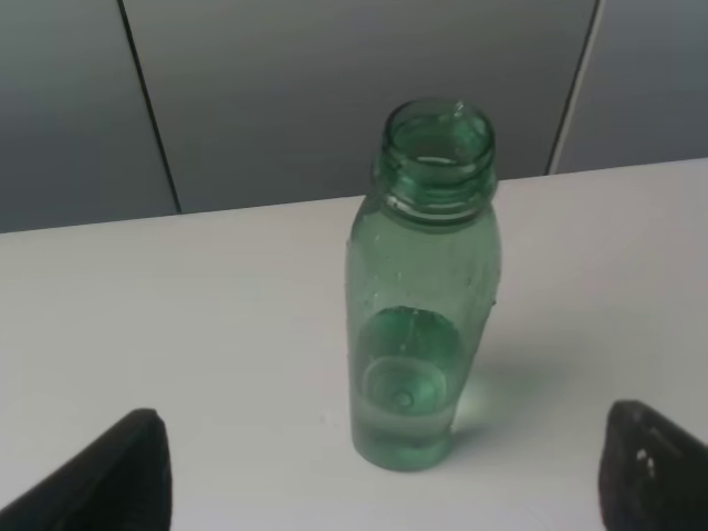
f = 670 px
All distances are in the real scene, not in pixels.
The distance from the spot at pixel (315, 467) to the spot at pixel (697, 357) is 259 mm.
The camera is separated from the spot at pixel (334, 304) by 470 mm.
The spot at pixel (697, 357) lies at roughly 444 mm from the camera.
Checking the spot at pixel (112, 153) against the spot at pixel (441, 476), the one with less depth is the spot at pixel (441, 476).
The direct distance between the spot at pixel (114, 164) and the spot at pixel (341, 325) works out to 299 mm.
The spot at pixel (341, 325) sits 457 mm from the camera.
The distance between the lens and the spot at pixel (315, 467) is 386 mm.
